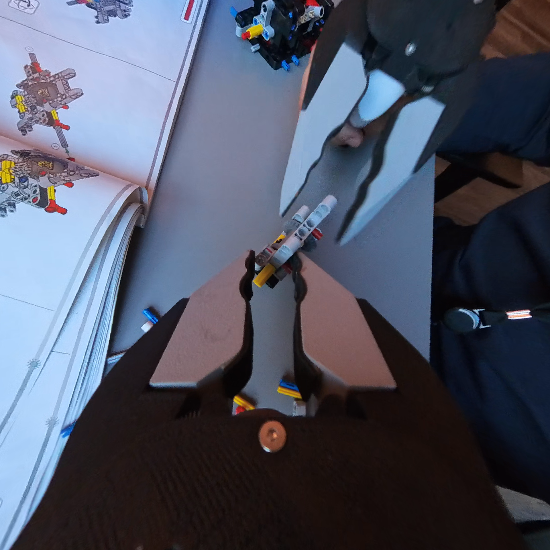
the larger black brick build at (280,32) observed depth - 226 mm.
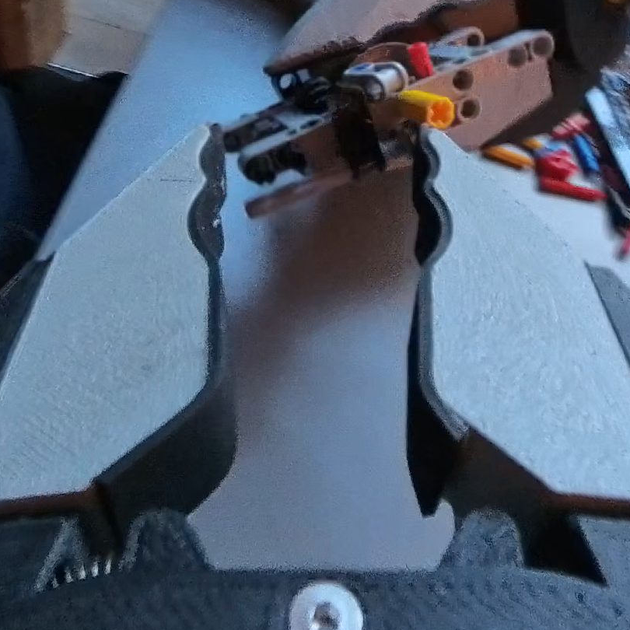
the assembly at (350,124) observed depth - 140 mm.
